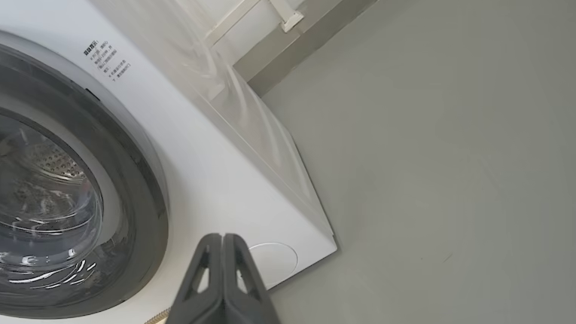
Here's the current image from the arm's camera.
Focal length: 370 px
What distance is point (507,71) from the camera at (millimeters)? Roughly is fine.
Answer: 684
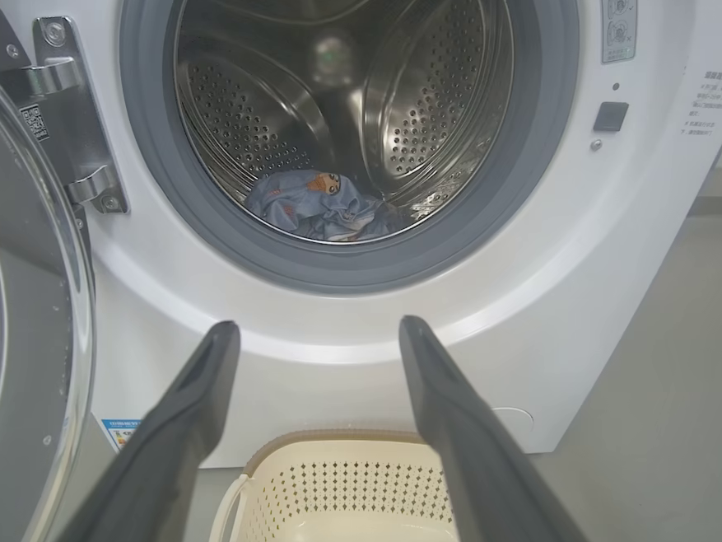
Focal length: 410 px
What distance is point (68,257) from the camera at (millimeters)? Roughly is fine.
Answer: 163
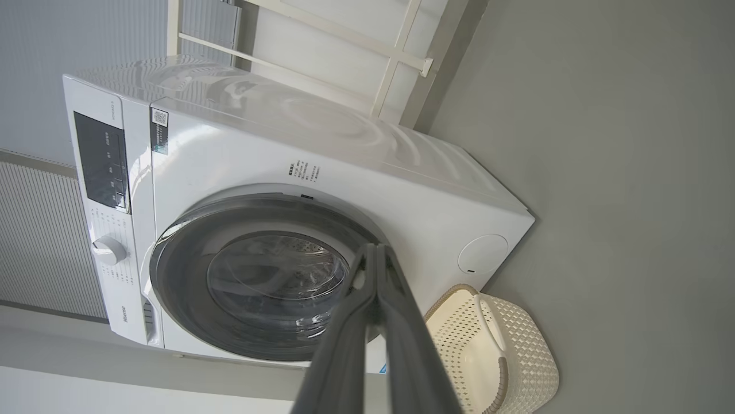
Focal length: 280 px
What distance is point (161,75) from the camera at (millimeters)? Roughly is fine.
Answer: 465
